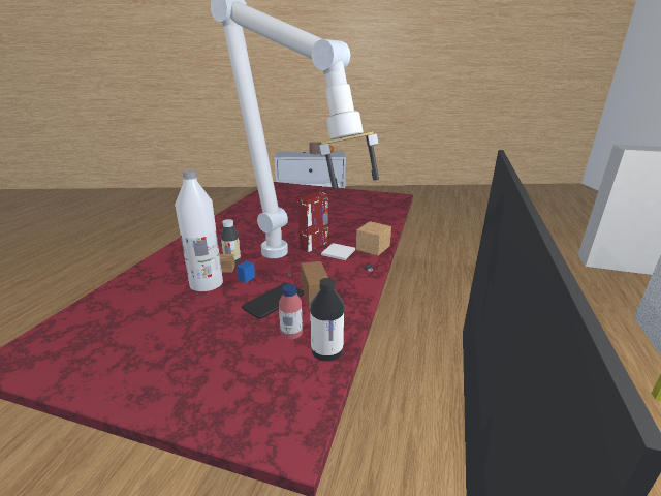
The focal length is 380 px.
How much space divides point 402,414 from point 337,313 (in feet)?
3.328

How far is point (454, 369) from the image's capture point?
1766mm

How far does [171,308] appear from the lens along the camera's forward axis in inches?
36.78

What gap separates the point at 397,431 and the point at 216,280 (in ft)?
3.124

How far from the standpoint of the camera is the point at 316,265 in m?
0.999

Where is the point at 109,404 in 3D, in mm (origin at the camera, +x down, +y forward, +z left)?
(277, 669, 390)

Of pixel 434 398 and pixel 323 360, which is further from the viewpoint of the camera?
pixel 434 398

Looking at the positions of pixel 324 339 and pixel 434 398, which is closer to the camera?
pixel 324 339

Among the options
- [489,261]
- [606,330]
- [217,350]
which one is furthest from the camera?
[606,330]

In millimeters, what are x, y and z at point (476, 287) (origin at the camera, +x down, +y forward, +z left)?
(178, 1691, -652)

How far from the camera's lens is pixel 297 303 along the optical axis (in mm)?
805

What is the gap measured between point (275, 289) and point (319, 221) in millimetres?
313

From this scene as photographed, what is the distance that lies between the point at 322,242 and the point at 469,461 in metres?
0.886

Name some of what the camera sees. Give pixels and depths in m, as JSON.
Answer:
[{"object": "bottle", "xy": [230, 240], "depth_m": 1.104}, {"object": "tile", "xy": [338, 251], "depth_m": 1.208}, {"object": "phone", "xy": [266, 302], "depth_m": 0.947}, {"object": "box", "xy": [373, 238], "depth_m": 1.184}]

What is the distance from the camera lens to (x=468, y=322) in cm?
181.7

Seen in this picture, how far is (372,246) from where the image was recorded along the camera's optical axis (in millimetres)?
1197

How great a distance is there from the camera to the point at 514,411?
805 millimetres

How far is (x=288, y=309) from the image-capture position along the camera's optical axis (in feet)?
2.616
